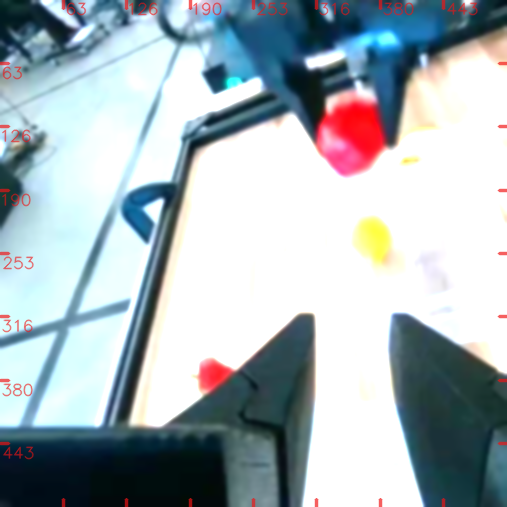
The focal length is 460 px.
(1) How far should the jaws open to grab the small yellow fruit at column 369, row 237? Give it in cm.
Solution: 5.2
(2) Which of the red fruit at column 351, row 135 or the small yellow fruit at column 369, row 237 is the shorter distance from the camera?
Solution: red fruit
